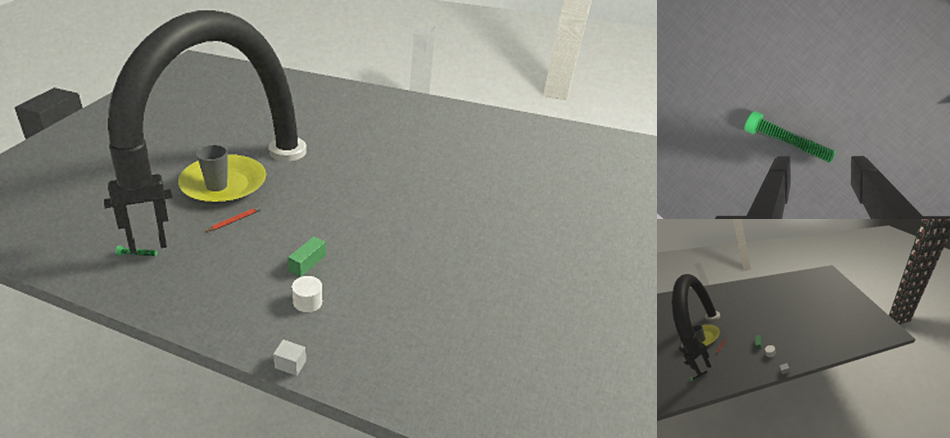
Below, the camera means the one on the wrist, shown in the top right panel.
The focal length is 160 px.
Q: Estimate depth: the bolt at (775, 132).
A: 13.5 cm
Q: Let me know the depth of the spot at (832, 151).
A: 13.9 cm
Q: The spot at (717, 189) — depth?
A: 15.8 cm
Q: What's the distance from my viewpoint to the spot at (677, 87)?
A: 15.0 cm
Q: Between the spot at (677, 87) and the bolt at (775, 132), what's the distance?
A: 10.1 cm
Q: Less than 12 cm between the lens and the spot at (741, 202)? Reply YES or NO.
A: NO
